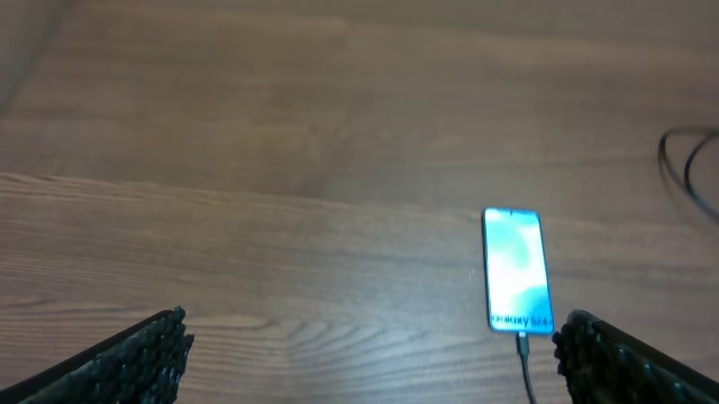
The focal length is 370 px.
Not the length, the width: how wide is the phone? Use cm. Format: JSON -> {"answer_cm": 7.8}
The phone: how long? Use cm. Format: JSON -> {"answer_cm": 15.8}
